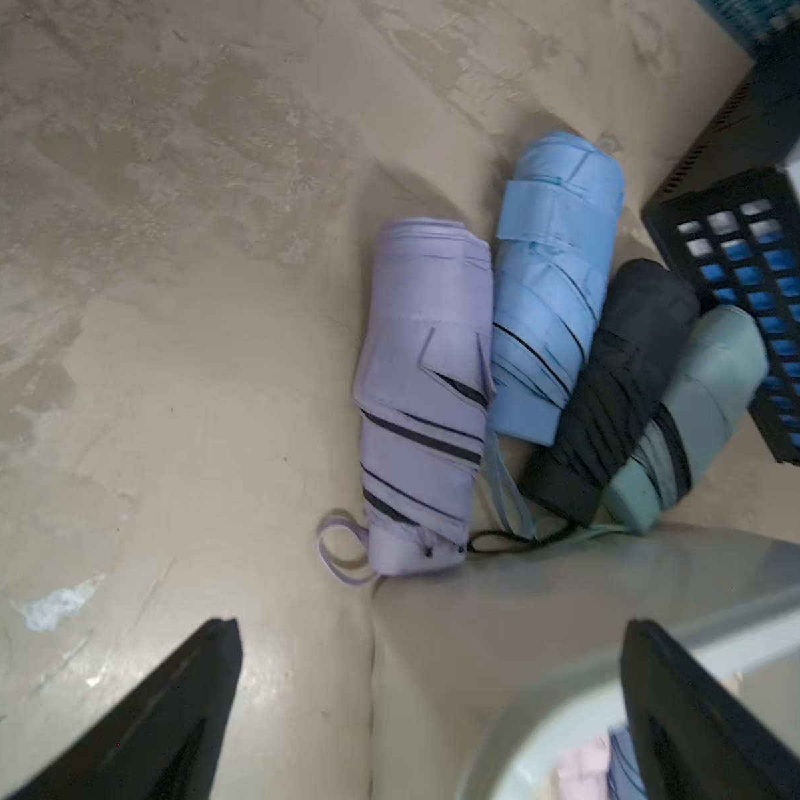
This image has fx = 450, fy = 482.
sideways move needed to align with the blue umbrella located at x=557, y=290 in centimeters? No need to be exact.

Looks like 6 cm right.

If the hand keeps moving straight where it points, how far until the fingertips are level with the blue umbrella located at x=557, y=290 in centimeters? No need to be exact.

17 cm forward.

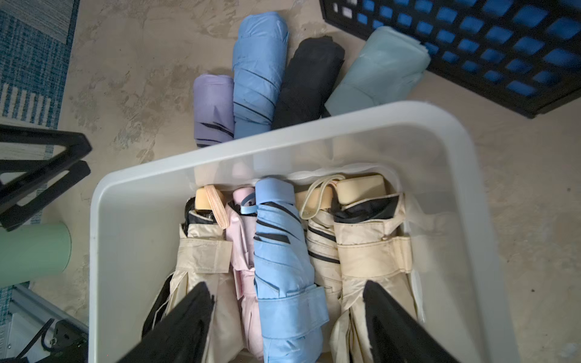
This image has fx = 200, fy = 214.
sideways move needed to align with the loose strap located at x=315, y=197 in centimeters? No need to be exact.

Looks like 3 cm right.

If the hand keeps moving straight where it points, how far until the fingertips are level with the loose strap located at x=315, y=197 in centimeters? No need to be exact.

14 cm forward.

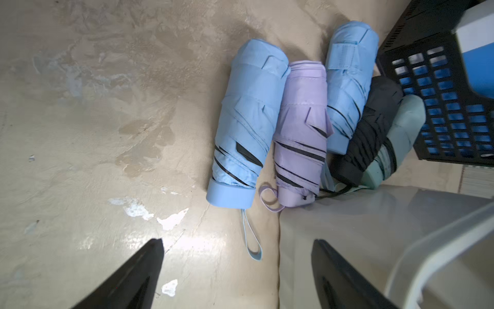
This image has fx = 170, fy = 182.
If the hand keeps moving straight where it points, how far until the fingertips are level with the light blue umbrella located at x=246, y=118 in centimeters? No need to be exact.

9 cm forward.

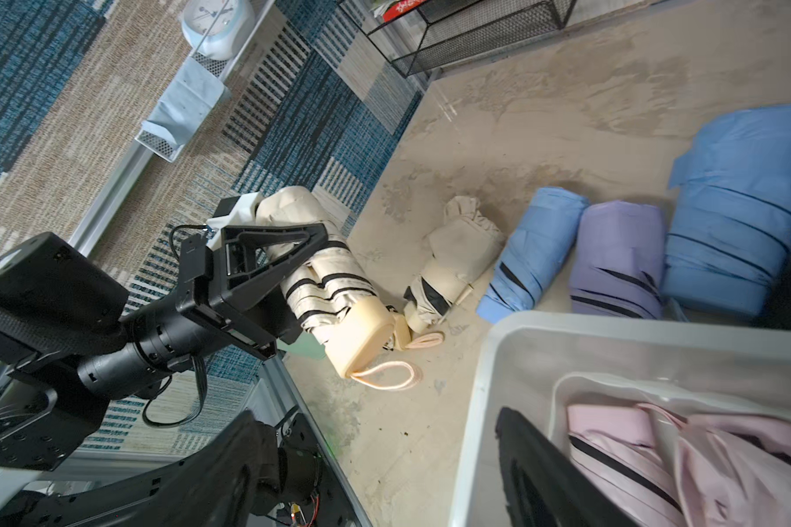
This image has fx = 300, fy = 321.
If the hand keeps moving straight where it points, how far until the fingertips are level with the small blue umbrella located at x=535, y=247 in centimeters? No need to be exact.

24 cm forward.

